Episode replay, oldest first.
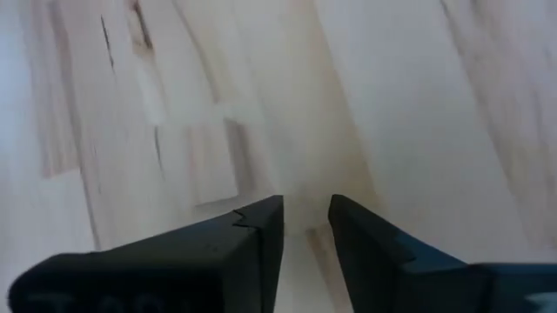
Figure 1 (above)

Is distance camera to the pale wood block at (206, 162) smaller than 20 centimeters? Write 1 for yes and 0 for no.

1

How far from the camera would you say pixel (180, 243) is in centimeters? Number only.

5.6

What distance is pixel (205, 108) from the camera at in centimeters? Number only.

12.6

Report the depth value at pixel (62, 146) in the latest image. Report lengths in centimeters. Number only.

14.2

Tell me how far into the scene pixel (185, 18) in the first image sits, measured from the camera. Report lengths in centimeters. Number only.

13.1

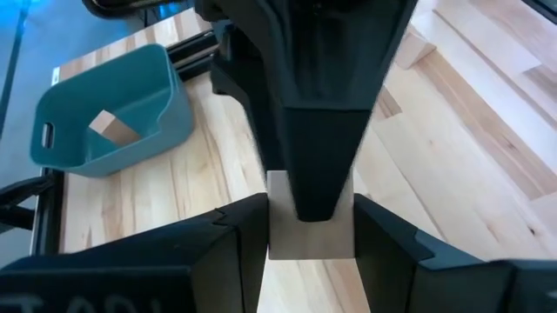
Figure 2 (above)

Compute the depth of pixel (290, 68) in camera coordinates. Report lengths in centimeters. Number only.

7.5

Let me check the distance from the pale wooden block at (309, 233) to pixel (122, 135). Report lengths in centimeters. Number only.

37.9

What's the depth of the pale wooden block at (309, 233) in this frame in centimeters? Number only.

9.8

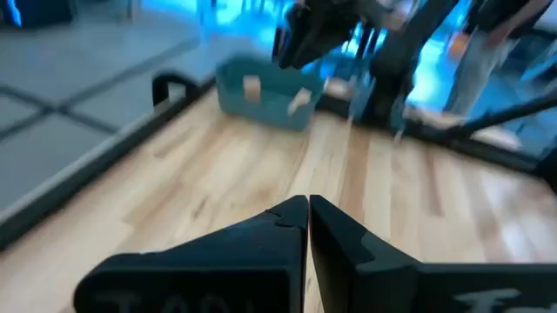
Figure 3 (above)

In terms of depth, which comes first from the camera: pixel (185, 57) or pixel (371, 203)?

pixel (371, 203)

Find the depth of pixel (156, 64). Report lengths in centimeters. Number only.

246.0

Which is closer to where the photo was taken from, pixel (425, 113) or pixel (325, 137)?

pixel (325, 137)

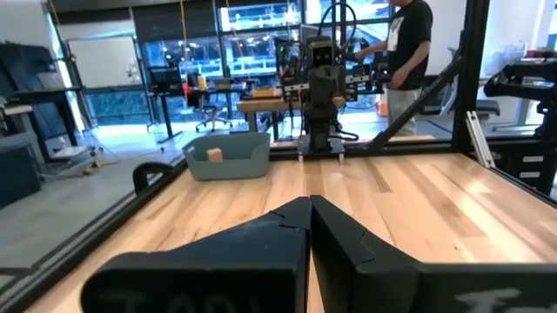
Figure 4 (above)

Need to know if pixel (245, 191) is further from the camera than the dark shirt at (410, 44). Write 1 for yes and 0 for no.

0

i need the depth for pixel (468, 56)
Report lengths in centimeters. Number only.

66.3

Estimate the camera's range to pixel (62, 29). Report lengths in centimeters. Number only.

405.8

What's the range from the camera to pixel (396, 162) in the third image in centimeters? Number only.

53.7

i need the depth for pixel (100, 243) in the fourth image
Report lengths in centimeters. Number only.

44.1

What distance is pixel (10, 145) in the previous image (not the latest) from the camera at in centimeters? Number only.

147.2

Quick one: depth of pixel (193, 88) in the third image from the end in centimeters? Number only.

45.8

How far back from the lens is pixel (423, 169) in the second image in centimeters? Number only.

31.9

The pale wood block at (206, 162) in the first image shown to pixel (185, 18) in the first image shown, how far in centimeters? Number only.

6.9

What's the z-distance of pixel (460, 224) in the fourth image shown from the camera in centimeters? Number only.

42.3

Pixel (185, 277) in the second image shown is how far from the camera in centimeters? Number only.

3.6

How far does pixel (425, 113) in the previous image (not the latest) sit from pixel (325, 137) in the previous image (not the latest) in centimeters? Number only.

29.7

